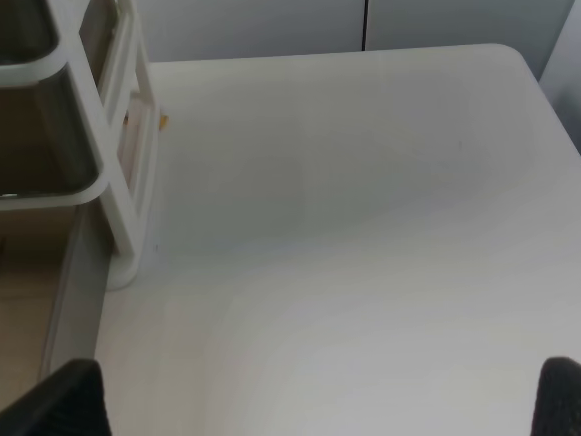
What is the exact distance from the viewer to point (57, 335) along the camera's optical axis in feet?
1.105

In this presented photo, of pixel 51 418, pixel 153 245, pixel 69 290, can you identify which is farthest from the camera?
pixel 153 245

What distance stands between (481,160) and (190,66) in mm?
300

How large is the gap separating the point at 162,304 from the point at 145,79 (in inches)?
8.33

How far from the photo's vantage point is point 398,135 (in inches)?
21.93

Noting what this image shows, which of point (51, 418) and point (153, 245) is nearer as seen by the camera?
point (51, 418)

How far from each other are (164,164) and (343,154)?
157mm

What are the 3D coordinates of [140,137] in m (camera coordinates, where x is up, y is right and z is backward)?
(0.068, -0.126, -0.516)

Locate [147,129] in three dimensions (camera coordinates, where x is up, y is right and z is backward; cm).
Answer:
(7.6, -12.3, -53.0)

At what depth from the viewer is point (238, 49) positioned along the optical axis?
712 millimetres

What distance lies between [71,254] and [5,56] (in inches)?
4.70

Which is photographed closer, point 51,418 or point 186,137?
point 51,418

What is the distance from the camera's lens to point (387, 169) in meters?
0.529

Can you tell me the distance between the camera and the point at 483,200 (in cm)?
50.5

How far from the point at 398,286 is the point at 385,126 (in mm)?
177

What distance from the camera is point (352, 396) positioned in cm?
39.6

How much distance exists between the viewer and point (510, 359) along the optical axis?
413 mm

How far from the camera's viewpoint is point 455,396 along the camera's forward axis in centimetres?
39.6

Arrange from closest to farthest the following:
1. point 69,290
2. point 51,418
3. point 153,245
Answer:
point 51,418
point 69,290
point 153,245

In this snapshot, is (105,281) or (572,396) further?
(105,281)

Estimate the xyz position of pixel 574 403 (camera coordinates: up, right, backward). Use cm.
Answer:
(-3.0, 4.6, -9.9)

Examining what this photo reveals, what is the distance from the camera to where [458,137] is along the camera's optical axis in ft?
1.821

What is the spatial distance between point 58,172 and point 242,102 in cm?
25.0
